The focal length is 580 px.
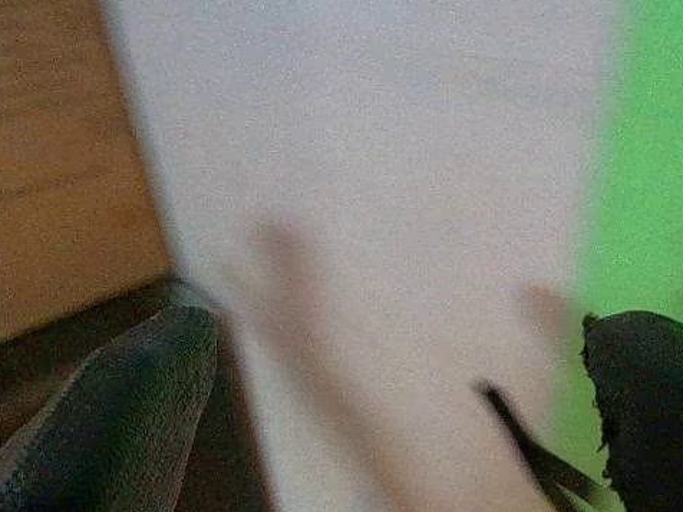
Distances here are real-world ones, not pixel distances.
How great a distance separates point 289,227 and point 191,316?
0.987 ft

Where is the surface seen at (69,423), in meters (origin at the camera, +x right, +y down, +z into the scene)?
(-0.030, 0.019, 0.065)

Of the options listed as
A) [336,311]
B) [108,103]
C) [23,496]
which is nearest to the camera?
[23,496]

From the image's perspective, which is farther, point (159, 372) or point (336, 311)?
point (336, 311)

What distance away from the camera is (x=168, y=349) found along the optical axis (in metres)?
0.081

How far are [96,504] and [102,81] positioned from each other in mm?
485

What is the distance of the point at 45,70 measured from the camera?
454 millimetres

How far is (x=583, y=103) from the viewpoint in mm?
189

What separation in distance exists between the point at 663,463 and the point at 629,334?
0.020 meters

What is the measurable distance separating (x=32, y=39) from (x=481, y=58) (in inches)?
14.64

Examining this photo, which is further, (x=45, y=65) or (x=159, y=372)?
(x=45, y=65)

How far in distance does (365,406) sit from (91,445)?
37.2cm

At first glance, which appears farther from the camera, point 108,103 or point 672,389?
point 108,103

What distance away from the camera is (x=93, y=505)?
6.0 cm

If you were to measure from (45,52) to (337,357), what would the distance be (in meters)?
0.319

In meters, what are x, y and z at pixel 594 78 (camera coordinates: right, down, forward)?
(0.080, -0.056, 0.182)

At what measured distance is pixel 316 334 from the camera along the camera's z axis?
16.98 inches

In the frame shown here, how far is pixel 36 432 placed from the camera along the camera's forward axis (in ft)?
0.210

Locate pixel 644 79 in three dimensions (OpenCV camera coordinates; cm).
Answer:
(8.9, -5.2, 16.9)

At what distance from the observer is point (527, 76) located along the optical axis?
0.202m

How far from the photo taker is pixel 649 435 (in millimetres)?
80

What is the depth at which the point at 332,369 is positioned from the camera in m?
0.436

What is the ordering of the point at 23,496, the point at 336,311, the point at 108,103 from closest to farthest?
the point at 23,496 < the point at 336,311 < the point at 108,103
